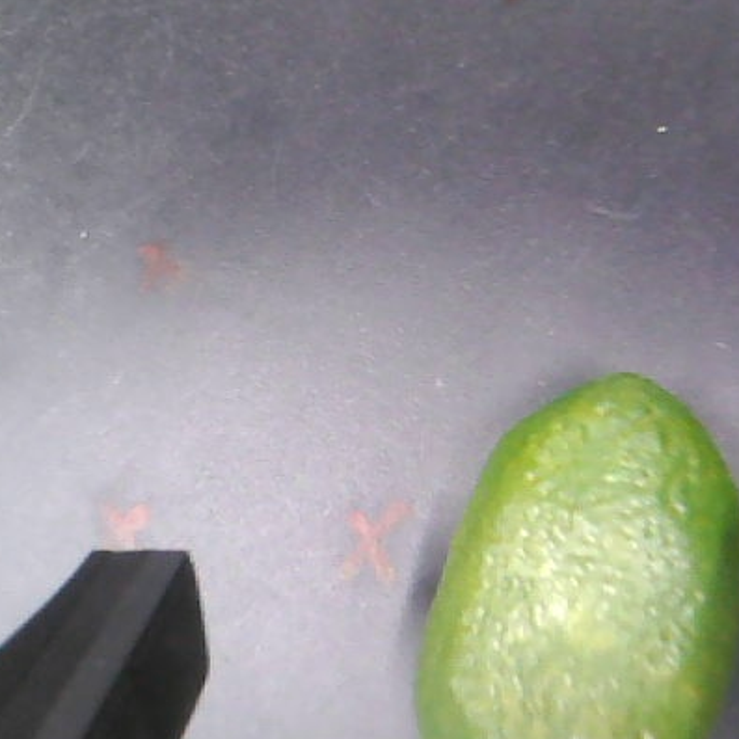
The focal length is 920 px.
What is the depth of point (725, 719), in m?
0.19
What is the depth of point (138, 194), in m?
0.24
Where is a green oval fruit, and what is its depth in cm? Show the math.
Position in the image: (589, 605)
Opposite edges: (444, 573), (732, 663)
Span in pixels = sqrt((732 - 444)^2 + (663 - 573)^2) = 302 px
Physical span: about 5.4 cm
Depth = focal length * physical span / span in pixels = 920 * 5.4 / 302 = 16.5 cm
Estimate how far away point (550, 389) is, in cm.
21.3
